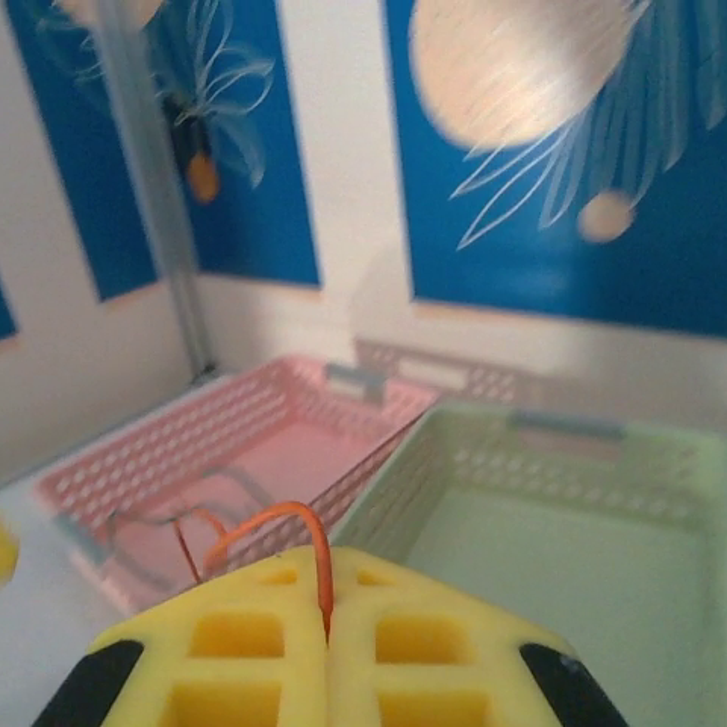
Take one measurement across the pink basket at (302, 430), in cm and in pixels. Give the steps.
Real size: about 30.0 cm
Edge pixels: (75, 542), (429, 388)
Size in the image = sqrt((429 - 75)^2 + (542 - 388)^2) = 386 px
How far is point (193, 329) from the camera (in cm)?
88.3
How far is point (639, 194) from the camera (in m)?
0.42
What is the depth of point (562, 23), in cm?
41.3
